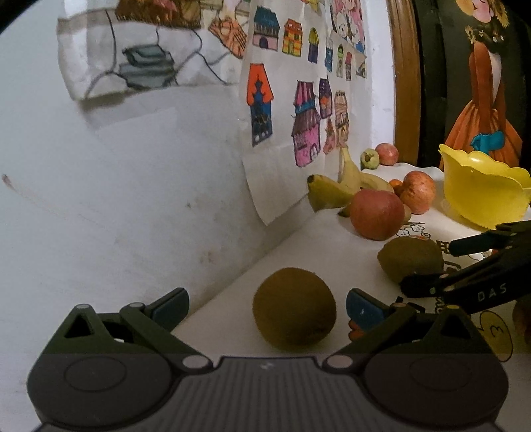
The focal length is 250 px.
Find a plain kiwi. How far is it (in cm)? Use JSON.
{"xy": [294, 306], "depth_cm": 14.5}
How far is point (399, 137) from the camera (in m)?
0.600
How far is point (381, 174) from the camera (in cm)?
52.3
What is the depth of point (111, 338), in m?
0.061
